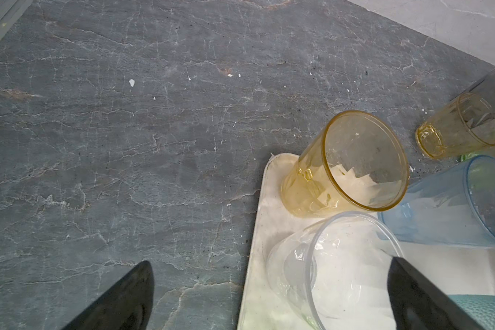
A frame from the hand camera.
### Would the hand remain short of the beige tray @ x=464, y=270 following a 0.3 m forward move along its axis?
No

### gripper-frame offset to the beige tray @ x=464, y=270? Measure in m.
Right by 0.281 m, down by 0.236 m, forward by 0.177 m

